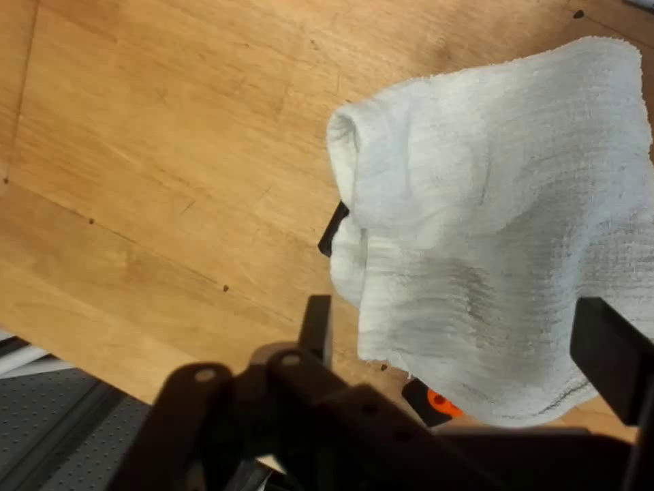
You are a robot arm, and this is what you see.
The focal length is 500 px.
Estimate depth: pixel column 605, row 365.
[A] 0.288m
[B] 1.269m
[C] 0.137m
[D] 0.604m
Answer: C
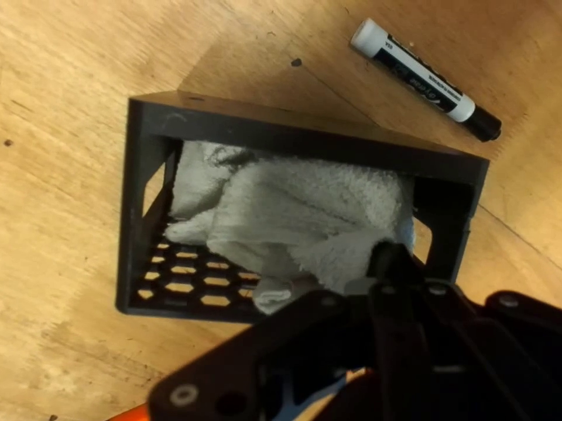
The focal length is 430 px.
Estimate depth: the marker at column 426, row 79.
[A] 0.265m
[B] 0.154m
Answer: A
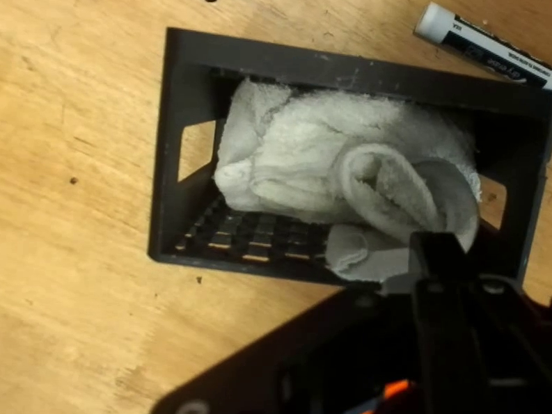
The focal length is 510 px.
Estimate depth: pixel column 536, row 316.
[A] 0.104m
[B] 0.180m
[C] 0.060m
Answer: A
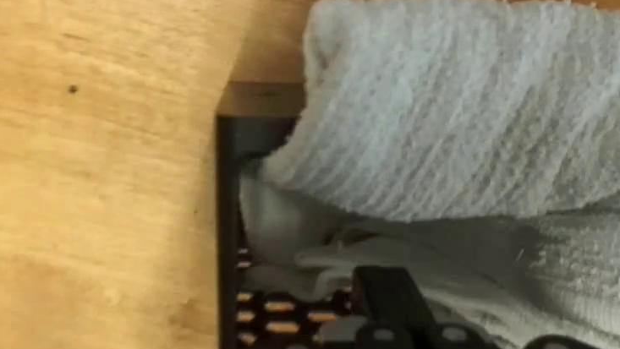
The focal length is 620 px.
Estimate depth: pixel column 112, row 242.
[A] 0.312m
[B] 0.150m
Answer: A
